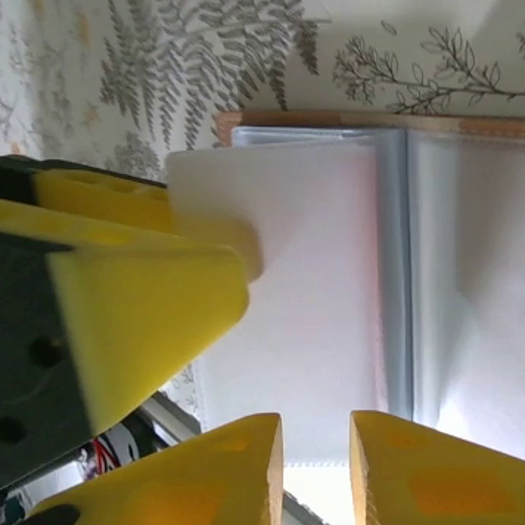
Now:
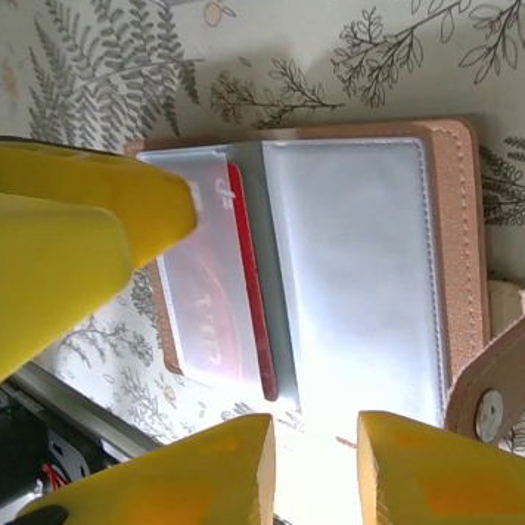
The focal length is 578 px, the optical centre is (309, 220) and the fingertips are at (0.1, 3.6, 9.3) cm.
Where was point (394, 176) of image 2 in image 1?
out of view
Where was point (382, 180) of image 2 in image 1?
out of view
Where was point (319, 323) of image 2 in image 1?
[463, 359]
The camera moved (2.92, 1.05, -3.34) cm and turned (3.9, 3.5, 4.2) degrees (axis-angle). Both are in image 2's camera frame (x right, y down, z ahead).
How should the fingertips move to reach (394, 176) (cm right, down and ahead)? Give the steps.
Match in image 1: out of view, so can't triangulate
Depth ≈ 14.7 cm
Right of the camera = (x - centre x) · depth / focal length = (394 - 309) · 14.7 / 578 = 2.2 cm
Down from the camera = (y - centre y) · depth / focal length = (176 - 220) · 14.7 / 578 = -1.1 cm
Offset = (right, down, depth) - fingertips = (2.2, -1.1, 14.7) - (0.1, 3.6, 9.3) = (2.1, -4.7, 5.4) cm
Would the fingertips close on that exact spot? no
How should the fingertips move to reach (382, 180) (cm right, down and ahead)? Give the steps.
Match in image 1: out of view, so can't triangulate
Depth ≈ 15.0 cm
Right of the camera = (x - centre x) · depth / focal length = (382 - 309) · 15.0 / 578 = 1.9 cm
Down from the camera = (y - centre y) · depth / focal length = (180 - 220) · 15.0 / 578 = -1.0 cm
Offset = (right, down, depth) - fingertips = (1.9, -1.0, 15.0) - (0.1, 3.6, 9.3) = (1.8, -4.6, 5.7) cm
Would the fingertips close on that exact spot? no
